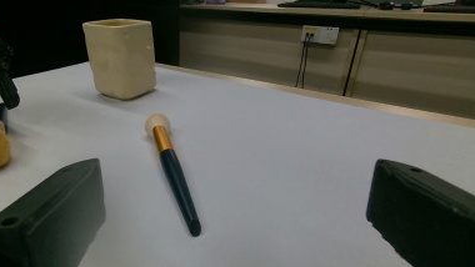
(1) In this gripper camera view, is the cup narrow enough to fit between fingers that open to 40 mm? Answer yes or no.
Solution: no
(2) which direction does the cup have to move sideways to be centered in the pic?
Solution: right
